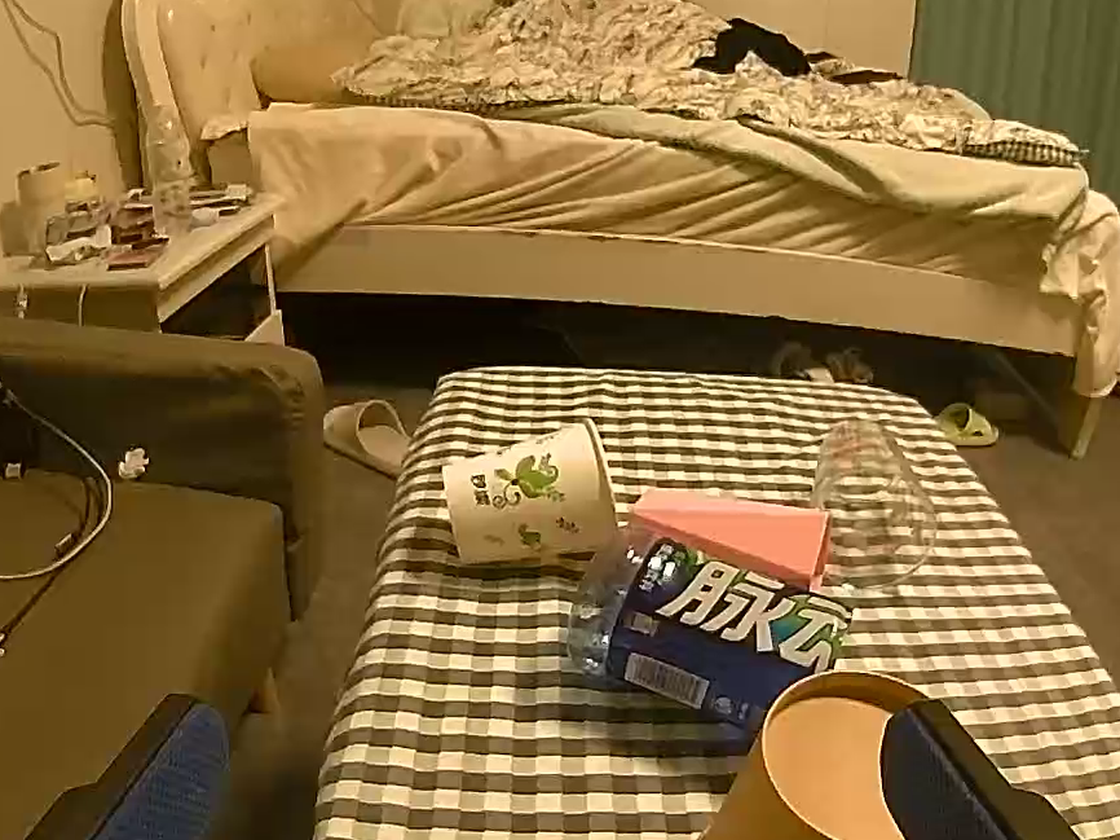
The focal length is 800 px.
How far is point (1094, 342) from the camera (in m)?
1.396
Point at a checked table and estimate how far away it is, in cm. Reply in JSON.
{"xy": [532, 835], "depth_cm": 28.3}
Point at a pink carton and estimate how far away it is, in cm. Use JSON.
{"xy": [732, 531], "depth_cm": 36.5}
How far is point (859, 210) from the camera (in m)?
1.364
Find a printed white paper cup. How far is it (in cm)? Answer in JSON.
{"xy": [532, 492], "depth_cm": 38.7}
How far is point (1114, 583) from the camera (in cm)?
121.8
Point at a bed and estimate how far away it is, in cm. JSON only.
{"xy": [661, 201], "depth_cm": 139.3}
